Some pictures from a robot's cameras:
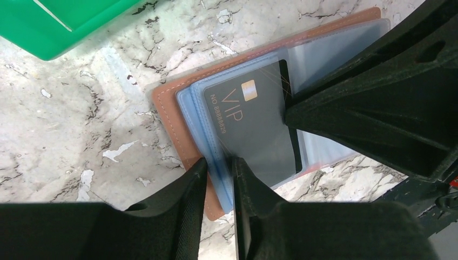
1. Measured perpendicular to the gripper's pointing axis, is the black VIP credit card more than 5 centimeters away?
No
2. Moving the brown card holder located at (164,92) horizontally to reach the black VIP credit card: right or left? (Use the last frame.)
Right
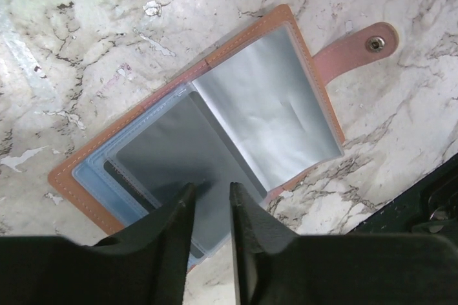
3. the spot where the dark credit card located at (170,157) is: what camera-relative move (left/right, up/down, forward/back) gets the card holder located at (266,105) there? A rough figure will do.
Left by 5 centimeters / down by 3 centimeters / back by 1 centimeter
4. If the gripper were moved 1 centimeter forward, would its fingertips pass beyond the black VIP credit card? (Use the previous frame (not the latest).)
No
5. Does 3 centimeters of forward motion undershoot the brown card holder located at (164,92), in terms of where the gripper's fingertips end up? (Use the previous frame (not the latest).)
No
